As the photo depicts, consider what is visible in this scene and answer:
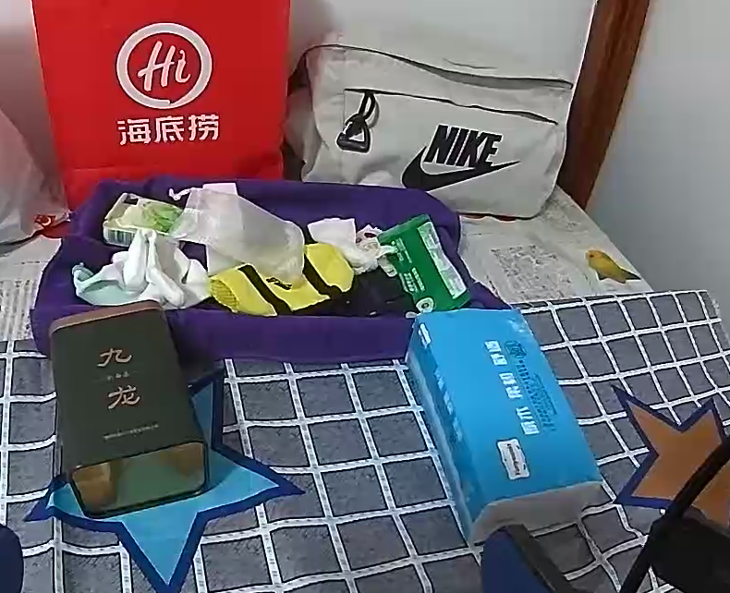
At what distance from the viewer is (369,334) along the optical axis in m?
0.423

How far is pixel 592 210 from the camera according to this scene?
88.4cm

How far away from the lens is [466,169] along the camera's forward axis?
60.4 cm

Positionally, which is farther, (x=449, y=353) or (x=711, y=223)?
(x=711, y=223)

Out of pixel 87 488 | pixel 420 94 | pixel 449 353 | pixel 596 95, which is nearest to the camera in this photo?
pixel 87 488

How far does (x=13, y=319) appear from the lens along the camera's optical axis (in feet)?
1.338

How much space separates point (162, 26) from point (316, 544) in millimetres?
431

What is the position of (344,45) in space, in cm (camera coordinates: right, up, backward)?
(-1.1, 25.8, -54.6)

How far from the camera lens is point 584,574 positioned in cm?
32.5

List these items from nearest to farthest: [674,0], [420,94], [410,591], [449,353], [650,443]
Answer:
1. [410,591]
2. [449,353]
3. [650,443]
4. [420,94]
5. [674,0]

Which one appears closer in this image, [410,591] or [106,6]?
[410,591]

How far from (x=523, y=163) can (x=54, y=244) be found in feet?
1.675

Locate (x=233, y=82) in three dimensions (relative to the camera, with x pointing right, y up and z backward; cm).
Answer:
(-11.3, 20.0, -48.9)

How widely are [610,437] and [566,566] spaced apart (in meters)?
0.134

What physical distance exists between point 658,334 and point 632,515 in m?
0.226

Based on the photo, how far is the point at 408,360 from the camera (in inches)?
16.94

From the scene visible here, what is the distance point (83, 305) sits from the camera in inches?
14.91

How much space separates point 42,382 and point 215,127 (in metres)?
0.289

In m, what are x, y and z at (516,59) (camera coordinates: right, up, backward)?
(0.193, 0.289, -0.636)

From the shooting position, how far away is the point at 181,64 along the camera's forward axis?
1.519ft

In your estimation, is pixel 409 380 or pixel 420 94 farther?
pixel 420 94

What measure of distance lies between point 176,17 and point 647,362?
0.530m

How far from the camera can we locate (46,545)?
0.878 ft
